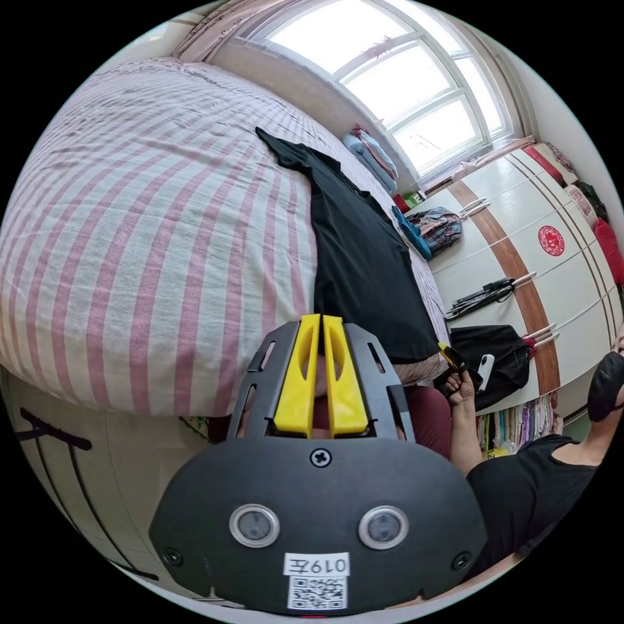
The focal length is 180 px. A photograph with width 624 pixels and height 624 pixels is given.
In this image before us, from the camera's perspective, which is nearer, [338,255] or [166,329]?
[166,329]

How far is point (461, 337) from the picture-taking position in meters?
1.740

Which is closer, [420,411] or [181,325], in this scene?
[181,325]

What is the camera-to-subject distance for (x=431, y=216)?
217.0 centimetres

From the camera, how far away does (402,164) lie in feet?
7.246

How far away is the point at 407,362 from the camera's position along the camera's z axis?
49.0 centimetres

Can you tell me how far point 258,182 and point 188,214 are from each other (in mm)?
216

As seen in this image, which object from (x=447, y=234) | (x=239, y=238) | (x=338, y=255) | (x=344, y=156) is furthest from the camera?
(x=447, y=234)

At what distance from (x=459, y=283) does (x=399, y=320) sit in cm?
233.2

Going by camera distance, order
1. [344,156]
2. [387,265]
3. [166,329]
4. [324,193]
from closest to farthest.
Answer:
[166,329]
[324,193]
[387,265]
[344,156]

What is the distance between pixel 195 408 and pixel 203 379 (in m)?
0.049

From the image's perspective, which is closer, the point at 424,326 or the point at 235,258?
the point at 235,258

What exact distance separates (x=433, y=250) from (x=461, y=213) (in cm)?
85.2

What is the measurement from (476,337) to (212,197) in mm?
2477

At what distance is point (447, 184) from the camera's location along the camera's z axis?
235.0cm

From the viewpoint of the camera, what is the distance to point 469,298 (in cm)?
184.4

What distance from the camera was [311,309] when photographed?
29.3 centimetres

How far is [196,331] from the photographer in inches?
6.85

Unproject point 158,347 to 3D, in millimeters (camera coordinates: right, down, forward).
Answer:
(-157, 30, 142)

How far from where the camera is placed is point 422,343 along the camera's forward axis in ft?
1.911

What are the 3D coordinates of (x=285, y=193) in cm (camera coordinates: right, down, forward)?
(-7.2, -30.2, 38.6)

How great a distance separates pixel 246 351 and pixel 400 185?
147.74 inches

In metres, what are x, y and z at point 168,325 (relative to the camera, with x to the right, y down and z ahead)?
(-0.150, 0.008, 0.153)
